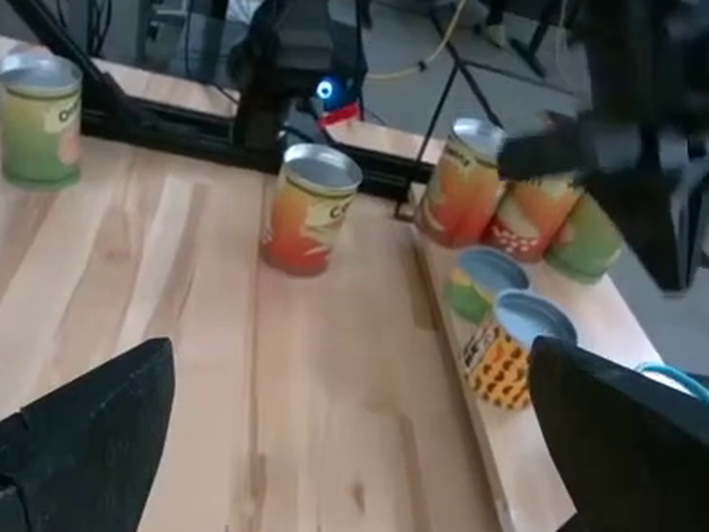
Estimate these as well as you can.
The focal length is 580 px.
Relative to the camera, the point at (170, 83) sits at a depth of 28.6 inches.
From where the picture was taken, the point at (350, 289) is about 21.0 inches away.
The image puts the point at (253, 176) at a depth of 24.8 inches.
